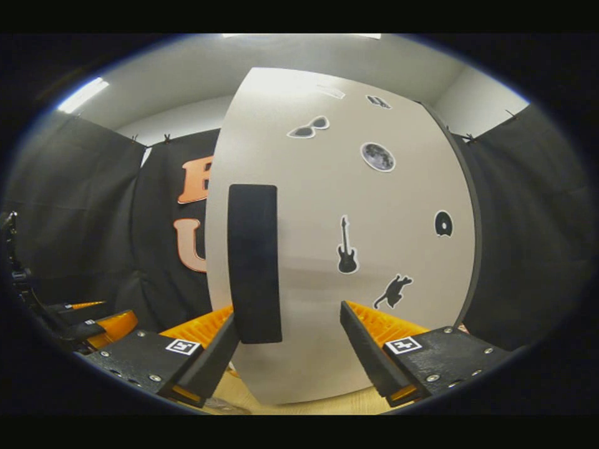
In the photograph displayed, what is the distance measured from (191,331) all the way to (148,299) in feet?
3.613

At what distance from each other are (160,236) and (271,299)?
3.366ft

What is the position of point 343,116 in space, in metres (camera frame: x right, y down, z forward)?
(0.064, -0.175, 0.240)

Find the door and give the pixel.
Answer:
[341, 249]

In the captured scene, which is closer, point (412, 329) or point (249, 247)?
point (412, 329)

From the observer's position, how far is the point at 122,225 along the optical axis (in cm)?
74.7

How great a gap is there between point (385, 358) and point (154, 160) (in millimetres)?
1333

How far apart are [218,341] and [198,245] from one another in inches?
35.64

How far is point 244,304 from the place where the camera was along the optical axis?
4.86 inches

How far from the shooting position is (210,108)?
4.178 ft

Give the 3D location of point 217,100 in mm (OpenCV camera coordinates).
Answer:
(-691, -1220, 1283)

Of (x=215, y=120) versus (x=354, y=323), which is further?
(x=215, y=120)

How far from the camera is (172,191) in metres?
0.887

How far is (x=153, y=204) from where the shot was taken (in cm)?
86.2

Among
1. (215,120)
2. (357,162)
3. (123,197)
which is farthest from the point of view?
(215,120)

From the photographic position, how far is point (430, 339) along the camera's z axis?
0.214 feet

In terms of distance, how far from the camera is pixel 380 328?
0.323 ft

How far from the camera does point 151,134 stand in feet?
4.035
